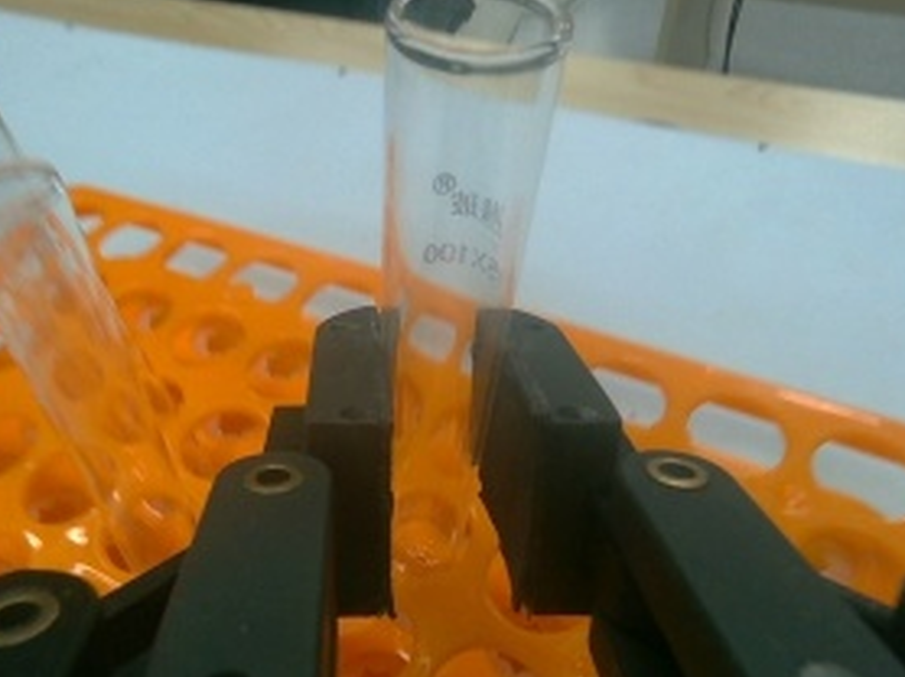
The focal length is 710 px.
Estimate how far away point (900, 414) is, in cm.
19.2
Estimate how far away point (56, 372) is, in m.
0.101
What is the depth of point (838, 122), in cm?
32.8
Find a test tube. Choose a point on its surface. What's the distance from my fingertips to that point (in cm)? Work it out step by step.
Where the fingertips would meet: pixel (435, 431), depth ~ 11.2 cm
Test tube: pixel (4, 206), depth ~ 8.5 cm
Forward = object depth - fingertip depth = 8.5 - 11.2 = -2.7 cm
Right of the fingertips ~ -5.4 cm
Down from the fingertips ~ -2.9 cm
Distance = sqrt(forward**2 + right**2 + down**2) = sqrt((-2.7)**2 + (-5.4)**2 + (-2.9)**2) = 6.7 cm
